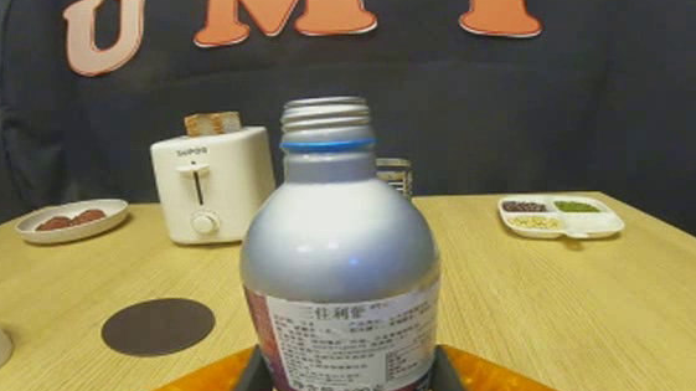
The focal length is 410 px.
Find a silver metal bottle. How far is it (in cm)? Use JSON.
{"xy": [338, 250], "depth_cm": 10.7}
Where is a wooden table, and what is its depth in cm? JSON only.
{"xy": [651, 324], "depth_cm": 25.7}
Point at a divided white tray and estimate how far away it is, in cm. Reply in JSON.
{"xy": [561, 216], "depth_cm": 52.3}
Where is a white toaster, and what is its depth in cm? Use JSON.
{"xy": [211, 183], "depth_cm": 51.1}
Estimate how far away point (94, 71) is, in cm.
86.4
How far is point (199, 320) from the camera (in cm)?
32.9
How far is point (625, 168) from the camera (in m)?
0.81
